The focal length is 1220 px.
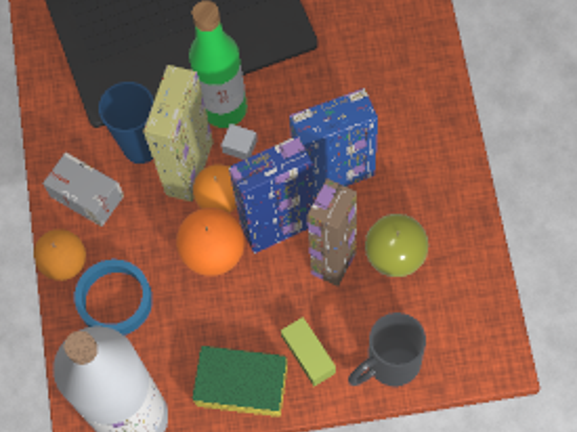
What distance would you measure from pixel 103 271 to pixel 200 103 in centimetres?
24.4

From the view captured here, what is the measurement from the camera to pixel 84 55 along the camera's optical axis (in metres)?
1.646

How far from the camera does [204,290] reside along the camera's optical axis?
5.005 feet

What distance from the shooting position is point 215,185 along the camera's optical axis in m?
1.515

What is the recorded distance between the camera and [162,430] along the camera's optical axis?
1448mm

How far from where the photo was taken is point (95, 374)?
120.6 cm

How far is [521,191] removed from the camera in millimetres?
2263

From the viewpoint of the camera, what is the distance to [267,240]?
4.985ft

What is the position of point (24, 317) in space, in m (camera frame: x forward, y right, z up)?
(2.211, -0.482, -0.186)

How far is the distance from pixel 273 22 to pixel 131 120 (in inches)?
9.38

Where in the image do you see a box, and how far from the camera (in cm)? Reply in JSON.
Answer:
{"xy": [338, 139], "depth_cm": 143.7}

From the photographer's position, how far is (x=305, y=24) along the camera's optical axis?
1650mm

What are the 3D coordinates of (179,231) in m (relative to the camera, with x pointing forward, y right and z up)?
(1.494, -0.134, -0.020)
